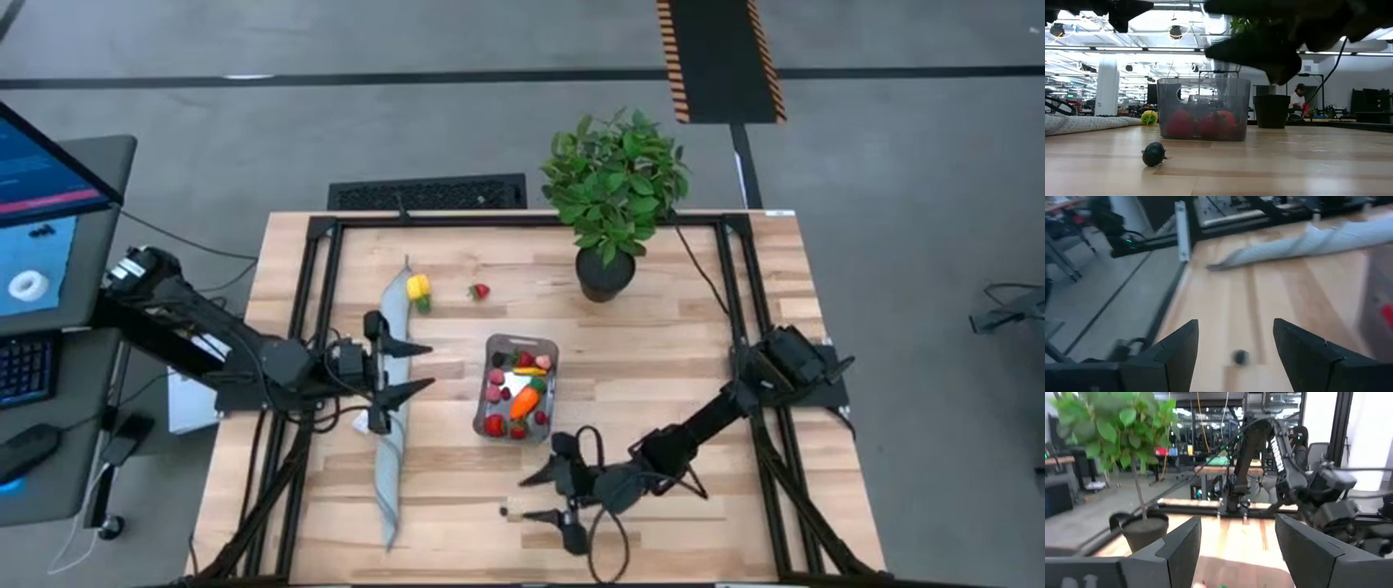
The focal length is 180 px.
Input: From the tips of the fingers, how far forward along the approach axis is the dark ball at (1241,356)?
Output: Around 2.1 inches to go.
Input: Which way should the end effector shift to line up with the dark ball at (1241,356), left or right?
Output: Looks like right.
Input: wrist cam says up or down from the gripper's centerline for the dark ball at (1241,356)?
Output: Down, as the camera sees it.
